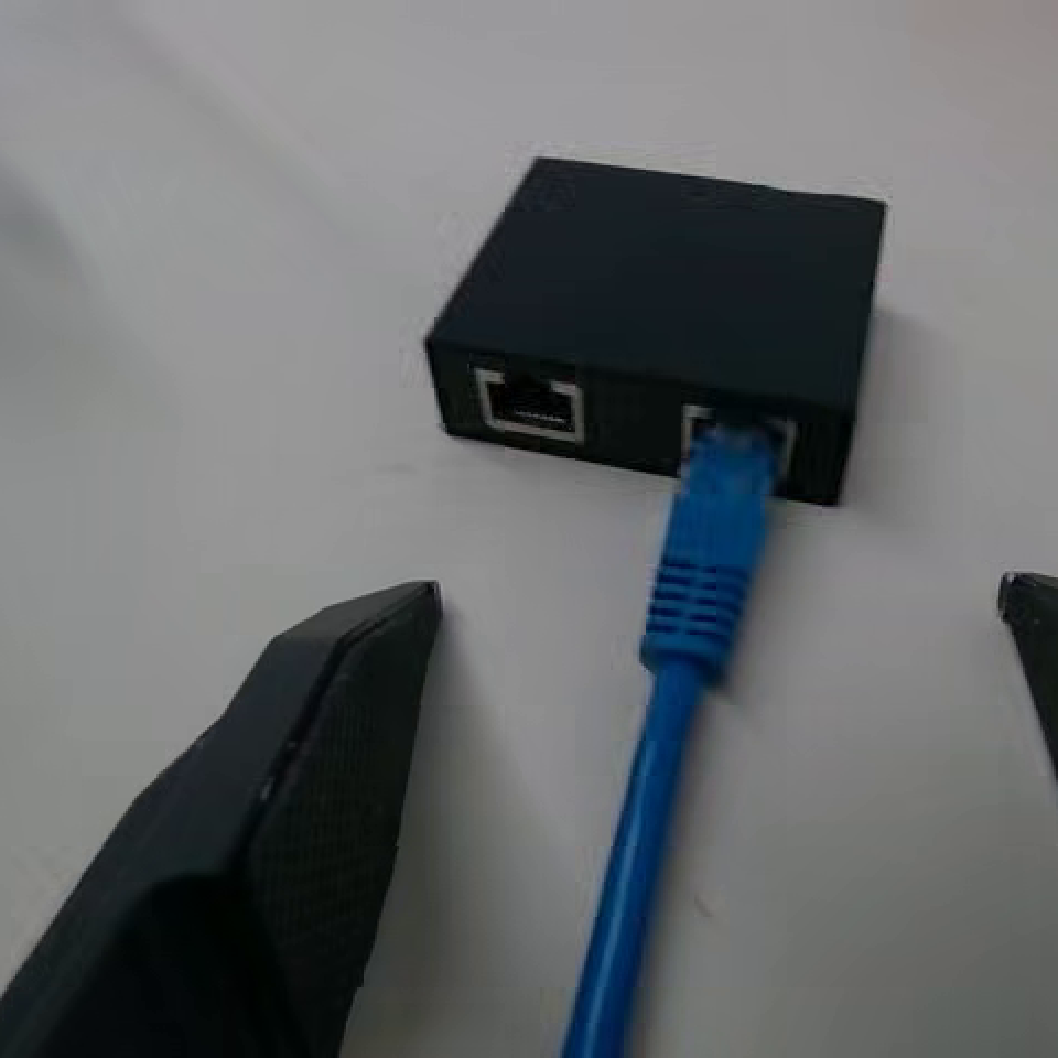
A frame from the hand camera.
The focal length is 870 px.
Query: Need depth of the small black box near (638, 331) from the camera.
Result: Approximately 11.4 cm.
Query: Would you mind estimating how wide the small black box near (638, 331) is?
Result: Approximately 5.5 cm.
